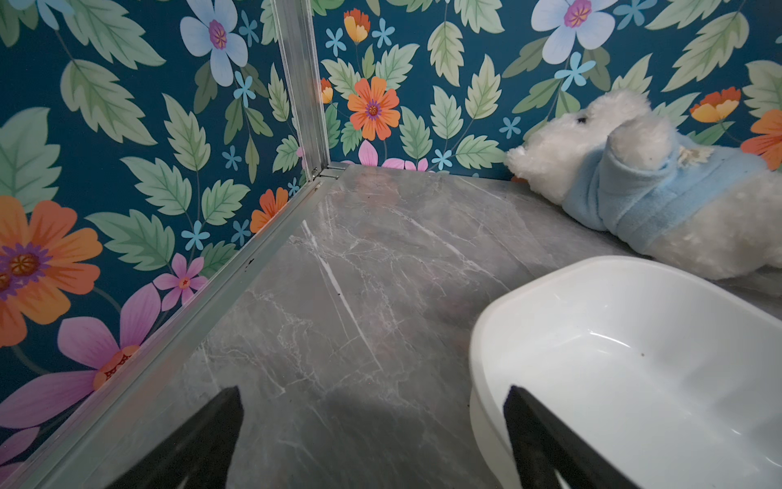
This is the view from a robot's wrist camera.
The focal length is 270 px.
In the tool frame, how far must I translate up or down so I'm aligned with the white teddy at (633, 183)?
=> up by 32 mm
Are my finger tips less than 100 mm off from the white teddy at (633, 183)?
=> no
